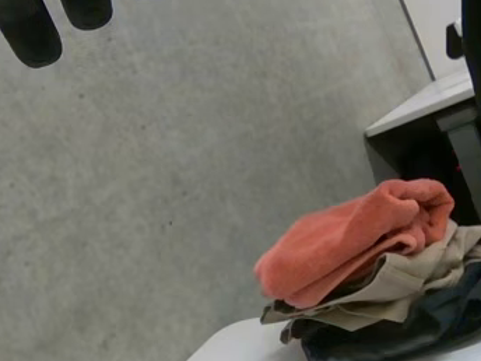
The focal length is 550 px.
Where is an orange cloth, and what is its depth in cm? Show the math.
Pixel: (336, 242)
Endpoints: (261, 285), (446, 190)
Size in the image = √((446 − 261)² + (285 − 190)²) = 208 px
True size ≈ 24.0 cm
Depth = focal length × true size ÷ size in the image = 550 × 24.0 ÷ 208 = 63.5 cm
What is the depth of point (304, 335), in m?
0.628
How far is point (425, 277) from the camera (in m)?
0.559
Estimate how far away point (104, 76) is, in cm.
95.2
